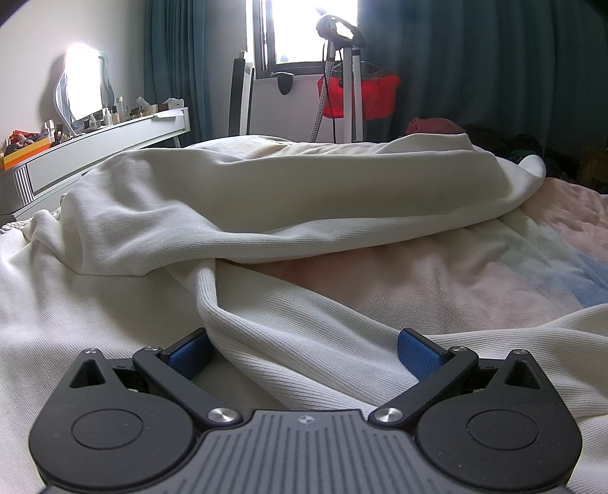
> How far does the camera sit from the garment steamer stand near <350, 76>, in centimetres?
I'd estimate 87.4 centimetres.
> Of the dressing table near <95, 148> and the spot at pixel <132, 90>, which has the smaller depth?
Should be the dressing table near <95, 148>.
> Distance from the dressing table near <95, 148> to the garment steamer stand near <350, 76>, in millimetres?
My estimate is 1058 millimetres.
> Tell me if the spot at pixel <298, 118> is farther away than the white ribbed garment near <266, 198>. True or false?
True
